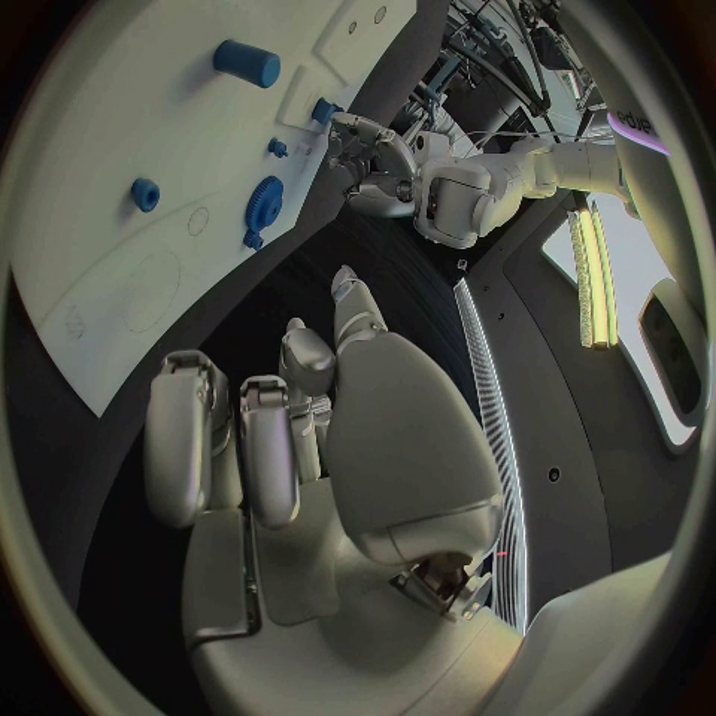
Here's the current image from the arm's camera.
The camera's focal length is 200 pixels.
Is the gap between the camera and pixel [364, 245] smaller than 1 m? No
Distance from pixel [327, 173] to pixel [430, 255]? 2.73 m
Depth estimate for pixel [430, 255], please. 2.66 m
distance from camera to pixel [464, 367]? 1.86 m
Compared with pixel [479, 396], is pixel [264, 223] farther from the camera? No
